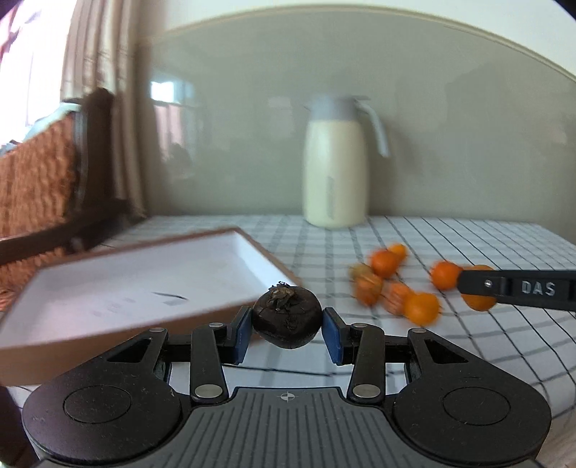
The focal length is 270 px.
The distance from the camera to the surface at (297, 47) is 53.3 centimetres.
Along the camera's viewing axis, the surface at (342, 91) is 56.2 centimetres out.
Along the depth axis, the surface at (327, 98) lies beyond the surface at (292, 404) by 40.6 centimetres.
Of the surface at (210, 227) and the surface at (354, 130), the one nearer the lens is the surface at (354, 130).
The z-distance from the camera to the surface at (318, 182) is 51.5 centimetres.
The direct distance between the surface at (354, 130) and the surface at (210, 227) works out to 37.0 centimetres.
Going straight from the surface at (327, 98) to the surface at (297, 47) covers 22.7 centimetres.
